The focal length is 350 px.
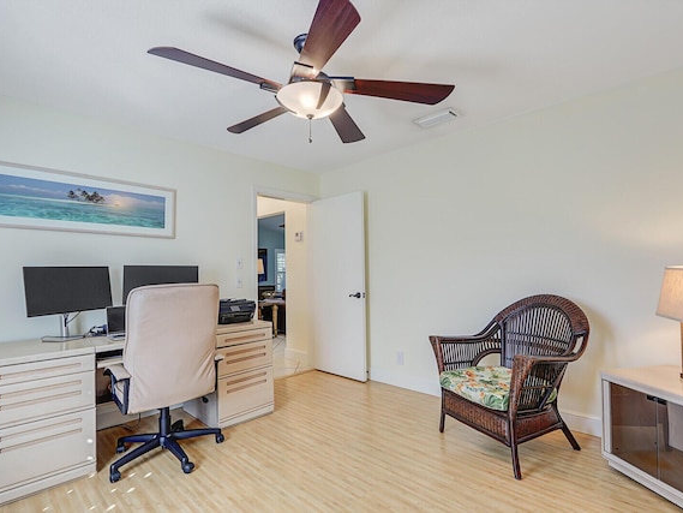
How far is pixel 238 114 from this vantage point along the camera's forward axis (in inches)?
106

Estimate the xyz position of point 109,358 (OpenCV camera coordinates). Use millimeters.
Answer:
(-1483, 655, 2294)

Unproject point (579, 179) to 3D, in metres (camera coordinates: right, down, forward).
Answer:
(1.69, -0.55, 2.44)

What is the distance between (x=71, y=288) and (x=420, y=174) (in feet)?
9.64

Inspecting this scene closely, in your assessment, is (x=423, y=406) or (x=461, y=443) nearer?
(x=461, y=443)

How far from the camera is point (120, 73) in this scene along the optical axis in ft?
7.04

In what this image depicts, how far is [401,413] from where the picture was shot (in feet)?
9.36

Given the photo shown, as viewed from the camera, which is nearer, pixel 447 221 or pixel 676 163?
pixel 676 163

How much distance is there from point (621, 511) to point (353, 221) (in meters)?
2.93

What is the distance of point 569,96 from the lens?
2419 millimetres

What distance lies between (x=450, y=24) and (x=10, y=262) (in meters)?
3.06

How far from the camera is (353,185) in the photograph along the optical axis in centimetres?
400

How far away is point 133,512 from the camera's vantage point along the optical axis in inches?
69.3

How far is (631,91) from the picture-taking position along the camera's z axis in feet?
7.31

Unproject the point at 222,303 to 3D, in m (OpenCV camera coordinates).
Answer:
(-0.99, 0.39, 2.95)

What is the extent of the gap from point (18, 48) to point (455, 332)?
137 inches

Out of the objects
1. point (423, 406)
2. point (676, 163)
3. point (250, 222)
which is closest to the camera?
point (676, 163)

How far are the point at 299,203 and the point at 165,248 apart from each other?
1854 millimetres

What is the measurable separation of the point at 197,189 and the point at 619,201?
3361 millimetres

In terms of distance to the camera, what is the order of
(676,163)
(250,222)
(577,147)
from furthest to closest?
(250,222), (577,147), (676,163)

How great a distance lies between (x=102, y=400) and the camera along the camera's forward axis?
2721mm

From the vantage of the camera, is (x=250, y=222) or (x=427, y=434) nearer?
(x=427, y=434)

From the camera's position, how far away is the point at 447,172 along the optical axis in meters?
3.19
